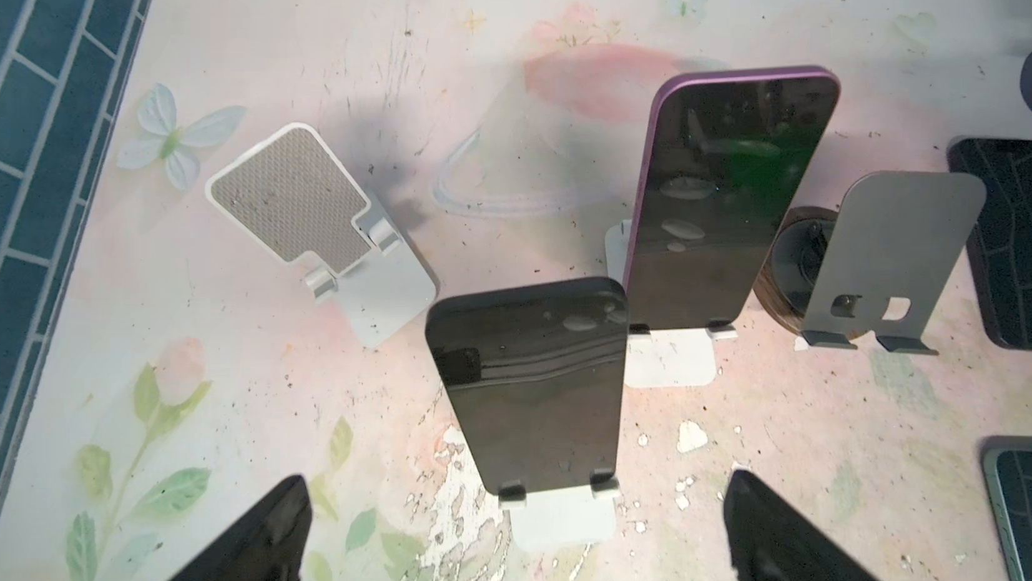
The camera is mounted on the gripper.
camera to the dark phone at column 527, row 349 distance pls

Looks like 151 millimeters.

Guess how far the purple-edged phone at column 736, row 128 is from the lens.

Its depth is about 169 millimeters.

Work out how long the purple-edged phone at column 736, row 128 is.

close to 147 millimeters

